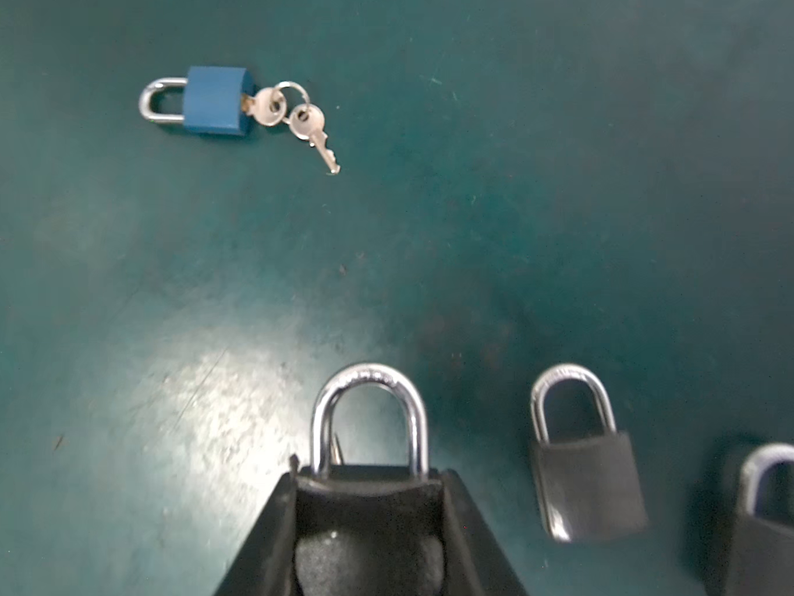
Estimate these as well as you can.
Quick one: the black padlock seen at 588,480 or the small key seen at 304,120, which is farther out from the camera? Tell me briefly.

The small key is deeper.

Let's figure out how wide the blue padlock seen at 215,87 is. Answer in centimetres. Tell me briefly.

Somewhere near 2.6 centimetres.

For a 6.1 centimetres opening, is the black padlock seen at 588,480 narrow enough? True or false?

true

